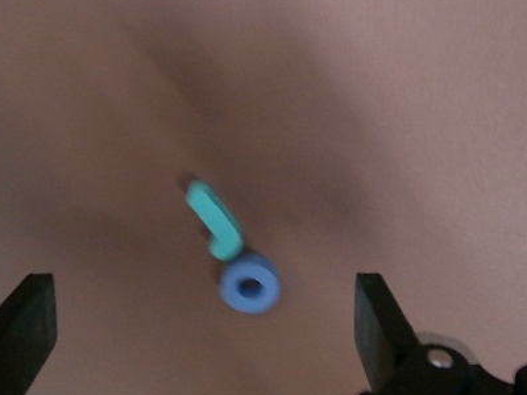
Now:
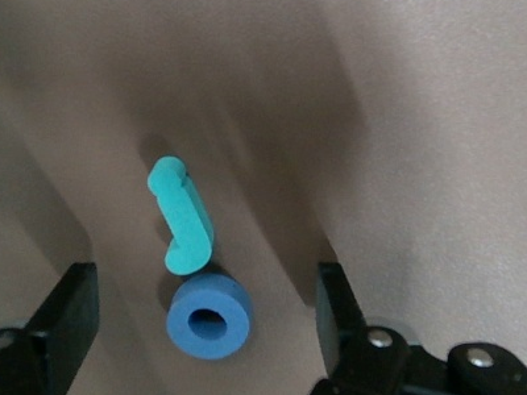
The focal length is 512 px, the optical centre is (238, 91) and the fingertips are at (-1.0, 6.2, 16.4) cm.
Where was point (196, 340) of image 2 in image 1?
[243, 299]
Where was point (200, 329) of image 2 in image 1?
[245, 292]
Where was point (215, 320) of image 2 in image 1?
[255, 284]
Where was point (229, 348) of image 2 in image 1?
[270, 303]
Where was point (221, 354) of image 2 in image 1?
[264, 308]
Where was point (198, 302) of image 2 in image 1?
[240, 274]
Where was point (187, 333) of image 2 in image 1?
[236, 296]
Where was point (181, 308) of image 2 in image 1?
[227, 280]
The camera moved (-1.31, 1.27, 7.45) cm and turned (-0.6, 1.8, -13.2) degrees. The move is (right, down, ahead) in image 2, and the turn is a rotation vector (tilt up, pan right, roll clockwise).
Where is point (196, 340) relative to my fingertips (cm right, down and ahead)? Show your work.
Same point in image 1: (243, 299)
Lens distortion: small
Corrected for the turn = (243, 299) rotated by (0.6, -1.8, 13.2) degrees = (180, 287)
Disparity in y = 287 − 340 = -53 px
Pixels from centre = 287 − 91 = 196 px
Depth = (focal length × move down − pixels from centre × move ahead) ÷ disparity = (512 × 1.27 − 196 × 7.45) ÷ (-53) = (650.24 − 1460.2) ÷ (-53) = -809.96 ÷ (-53) = 15.3 cm
Right of the camera = (x − centre x) × depth ÷ focal length = (196 − 238) × 15.3 ÷ 512 = -1.3 cm
Down from the camera = (y − centre y) × depth ÷ focal length = (340 − 91) × 15.3 ÷ 512 = 7.4 cm
Offset = (right, down, depth) − fingertips = (-1.3, 7.4, 15.3) − (-1.0, 6.2, 16.4) = (-0.3, 1.2, -1.1) cm
Between the fingers? maybe
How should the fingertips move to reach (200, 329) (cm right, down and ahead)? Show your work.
Same point in image 1: (245, 292)
Lens distortion: small
Corrected for the turn = (245, 292) rotated by (0.6, -1.8, 13.2) degrees = (184, 281)
Disparity in y = 281 − 329 = -48 px
Pixels from centre = 281 − 91 = 190 px
Depth = (focal length × move down − pixels from centre × move ahead) ÷ disparity = (512 × 1.27 − 190 × 7.45) ÷ (-48) = (650.24 − 1415.5) ÷ (-48) = -765.26 ÷ (-48) = 15.9 cm
Right of the camera = (x − centre x) × depth ÷ focal length = (200 − 238) × 15.9 ÷ 512 = -1.2 cm
Down from the camera = (y − centre y) × depth ÷ focal length = (329 − 91) × 15.9 ÷ 512 = 7.4 cm
Offset = (right, down, depth) − fingertips = (-1.2, 7.4, 15.9) − (-1.0, 6.2, 16.4) = (-0.2, 1.2, -0.5) cm
Between the fingers? maybe
